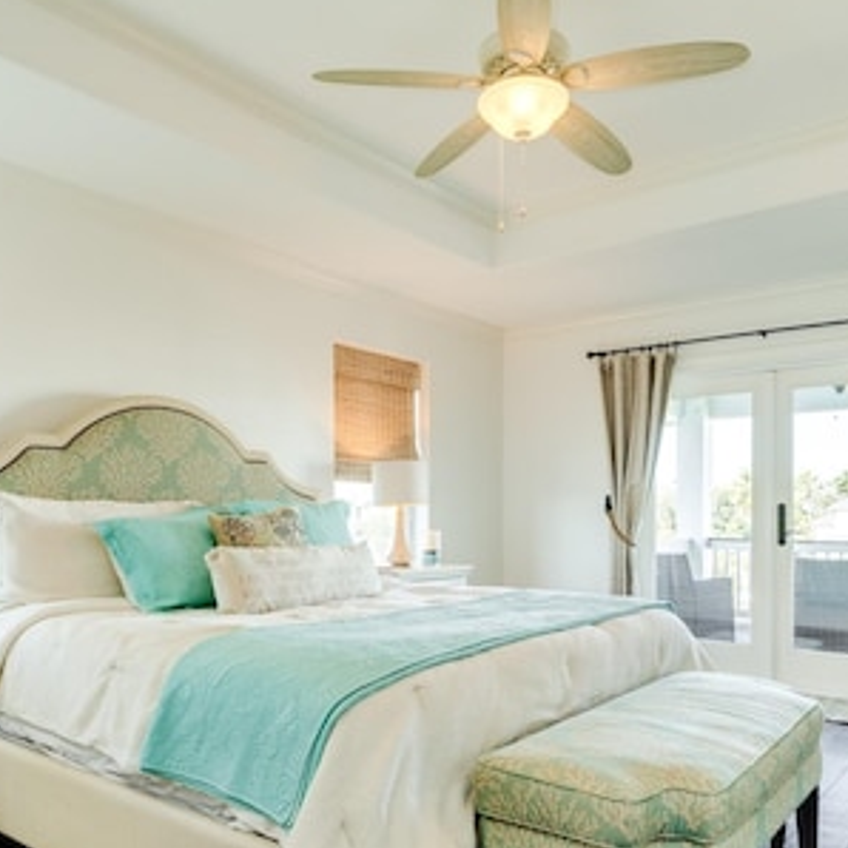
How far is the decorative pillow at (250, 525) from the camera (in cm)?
332.5
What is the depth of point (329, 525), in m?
3.807
